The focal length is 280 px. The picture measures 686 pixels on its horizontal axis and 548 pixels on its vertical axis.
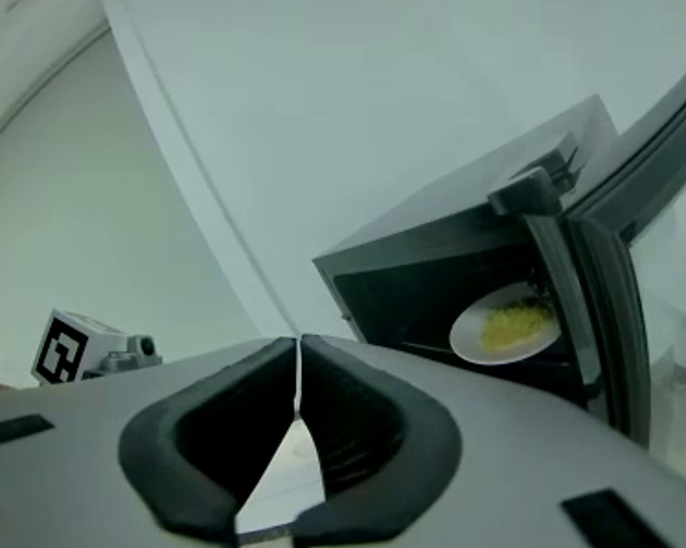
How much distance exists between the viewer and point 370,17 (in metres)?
0.710

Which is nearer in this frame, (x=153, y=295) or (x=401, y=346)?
(x=401, y=346)

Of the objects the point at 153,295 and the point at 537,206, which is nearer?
the point at 537,206

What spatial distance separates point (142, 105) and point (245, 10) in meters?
0.537

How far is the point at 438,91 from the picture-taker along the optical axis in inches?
30.30

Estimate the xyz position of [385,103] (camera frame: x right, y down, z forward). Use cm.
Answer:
(14.9, -52.9, 77.2)

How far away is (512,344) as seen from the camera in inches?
11.39

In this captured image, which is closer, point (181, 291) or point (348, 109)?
point (348, 109)

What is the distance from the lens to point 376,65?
2.448ft

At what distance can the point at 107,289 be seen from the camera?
95.5 cm

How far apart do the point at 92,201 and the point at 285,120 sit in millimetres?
929

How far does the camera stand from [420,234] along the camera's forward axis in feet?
0.806

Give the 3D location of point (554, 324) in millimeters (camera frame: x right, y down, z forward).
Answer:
(216, 61, 264)

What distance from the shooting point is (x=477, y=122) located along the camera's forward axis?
2.595 feet

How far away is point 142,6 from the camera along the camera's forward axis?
0.626 meters

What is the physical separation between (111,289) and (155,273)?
25.1 centimetres

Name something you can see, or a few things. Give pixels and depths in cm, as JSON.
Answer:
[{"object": "plate", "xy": [469, 335], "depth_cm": 34.2}]

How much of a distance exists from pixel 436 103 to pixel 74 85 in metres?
1.679
